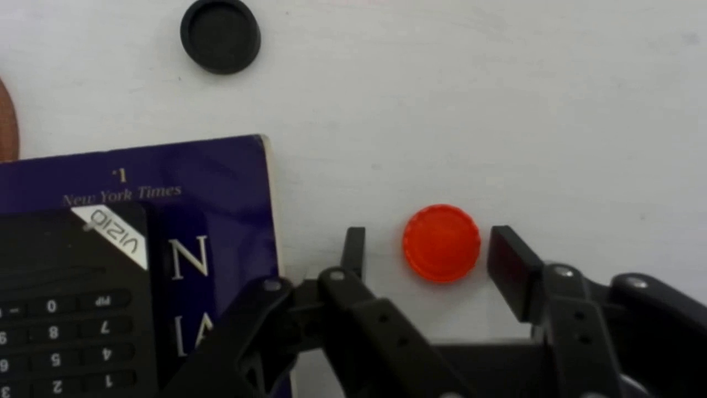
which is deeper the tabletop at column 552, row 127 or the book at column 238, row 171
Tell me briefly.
The tabletop, by depth.
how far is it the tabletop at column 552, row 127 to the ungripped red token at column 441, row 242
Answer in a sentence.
It comes to 6.9 centimetres.
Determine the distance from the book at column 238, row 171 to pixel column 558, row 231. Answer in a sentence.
My estimate is 13.1 centimetres.
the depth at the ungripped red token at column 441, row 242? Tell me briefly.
16.6 centimetres.
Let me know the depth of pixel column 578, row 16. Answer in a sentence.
Pixel column 578, row 16 sits about 17.5 centimetres away.
